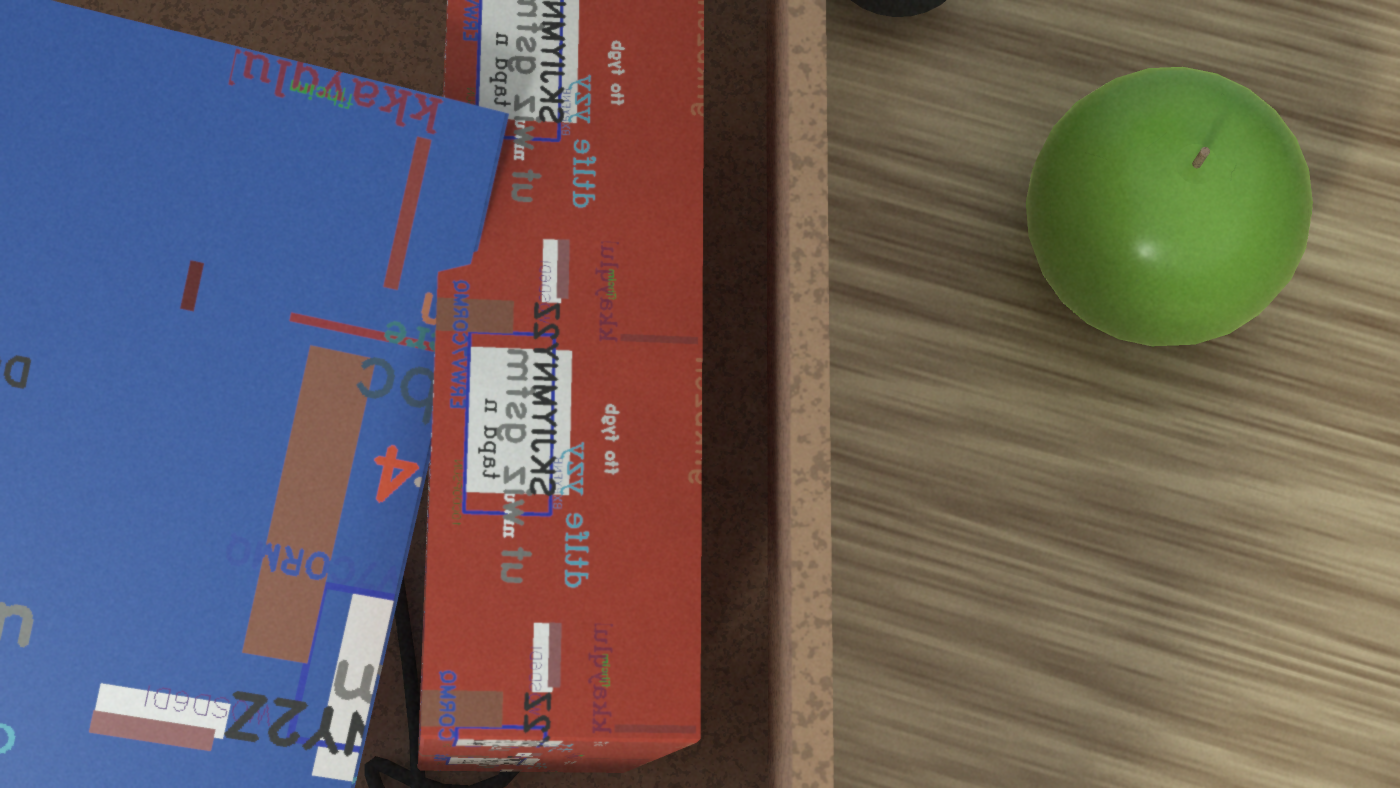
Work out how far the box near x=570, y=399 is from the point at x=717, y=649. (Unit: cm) 16.6
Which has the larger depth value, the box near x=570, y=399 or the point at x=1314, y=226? point at x=1314, y=226
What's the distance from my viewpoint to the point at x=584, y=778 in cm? 58.4
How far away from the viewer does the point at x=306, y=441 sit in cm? 44.9
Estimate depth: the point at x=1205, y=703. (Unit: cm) 59.0
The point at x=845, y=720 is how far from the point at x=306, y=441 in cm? 21.1
